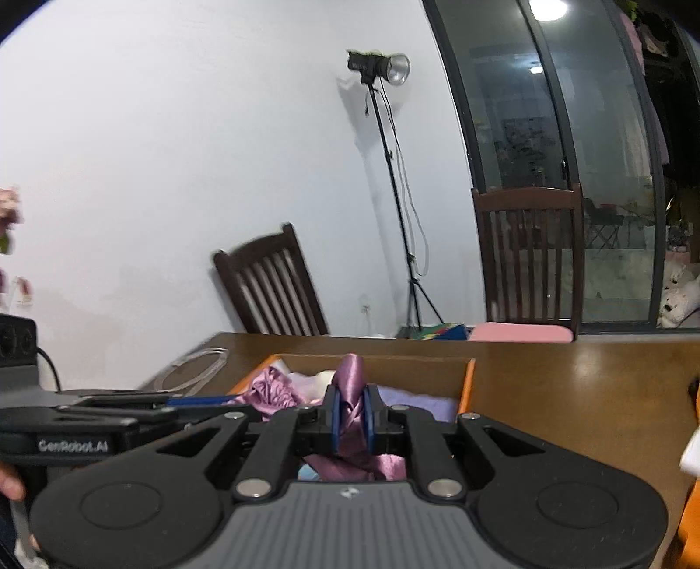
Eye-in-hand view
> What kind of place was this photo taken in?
It was taken indoors, in a room with white walls and a sliding glass door.
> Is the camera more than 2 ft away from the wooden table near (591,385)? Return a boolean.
False
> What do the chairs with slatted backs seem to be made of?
Dark wood
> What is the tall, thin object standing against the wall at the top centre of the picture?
A lamp on a stand
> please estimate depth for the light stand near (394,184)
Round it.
5 ft
